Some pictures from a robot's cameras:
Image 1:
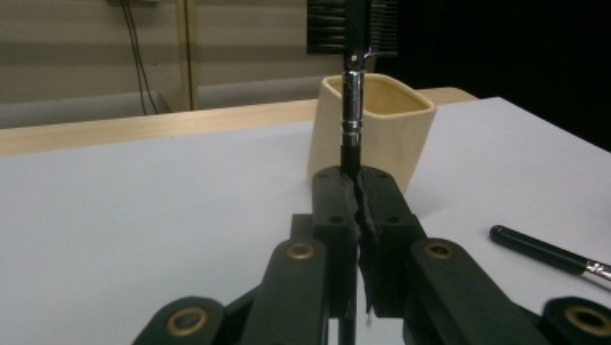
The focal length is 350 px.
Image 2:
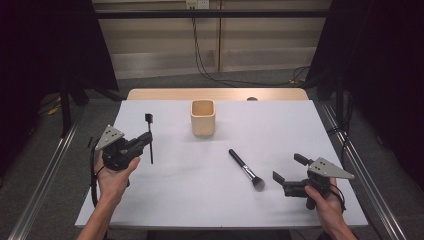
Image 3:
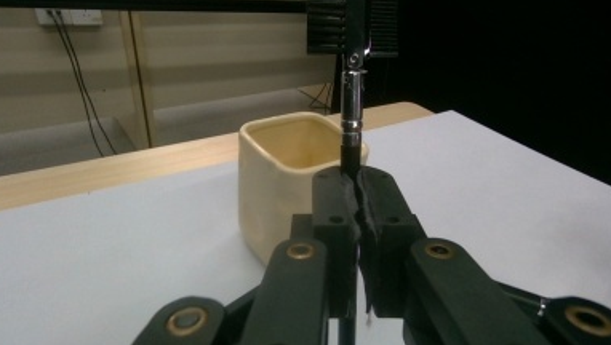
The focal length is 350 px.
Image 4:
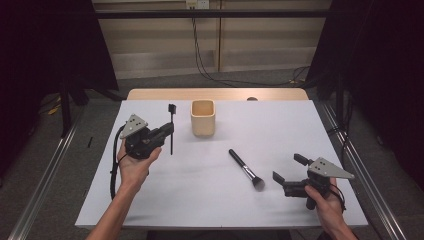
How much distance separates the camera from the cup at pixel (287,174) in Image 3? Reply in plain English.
The range from the camera to the cup at pixel (287,174) in Image 3 is 0.225 metres.
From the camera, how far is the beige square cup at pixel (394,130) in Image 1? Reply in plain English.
The depth at the beige square cup at pixel (394,130) in Image 1 is 0.263 metres.
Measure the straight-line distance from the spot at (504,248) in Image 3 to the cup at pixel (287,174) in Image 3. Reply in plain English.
The straight-line distance between the spot at (504,248) in Image 3 and the cup at pixel (287,174) in Image 3 is 0.259 metres.
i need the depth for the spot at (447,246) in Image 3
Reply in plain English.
By my estimate, the spot at (447,246) in Image 3 is 0.073 metres from the camera.
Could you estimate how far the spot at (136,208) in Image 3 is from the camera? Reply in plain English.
From the lens, the spot at (136,208) in Image 3 is about 0.336 metres away.
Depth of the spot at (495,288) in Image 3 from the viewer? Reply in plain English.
The picture puts the spot at (495,288) in Image 3 at a depth of 0.060 metres.
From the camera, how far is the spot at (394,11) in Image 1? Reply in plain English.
From where the picture was taken, the spot at (394,11) in Image 1 is about 0.110 metres away.
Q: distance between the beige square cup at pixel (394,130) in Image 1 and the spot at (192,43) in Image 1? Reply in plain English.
The Euclidean distance from the beige square cup at pixel (394,130) in Image 1 to the spot at (192,43) in Image 1 measures 1.326 metres.
